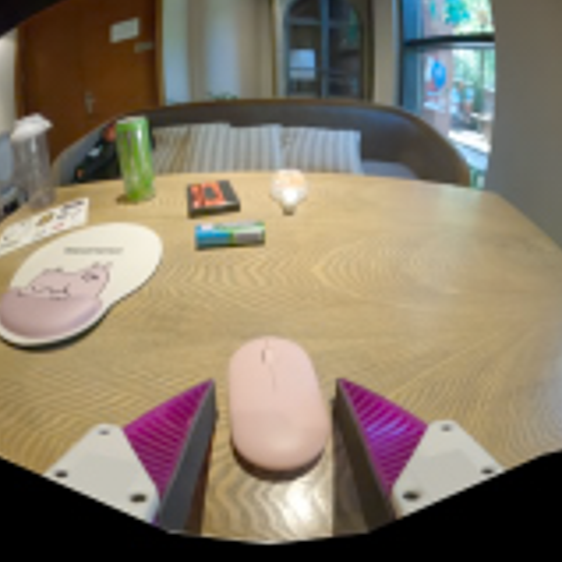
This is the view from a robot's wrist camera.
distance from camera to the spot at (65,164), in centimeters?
107.2 cm
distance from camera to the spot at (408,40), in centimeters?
160.5 cm
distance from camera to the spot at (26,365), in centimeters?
20.1 cm
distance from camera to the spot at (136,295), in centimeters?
29.0 cm
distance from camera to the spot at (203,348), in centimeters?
24.0 cm
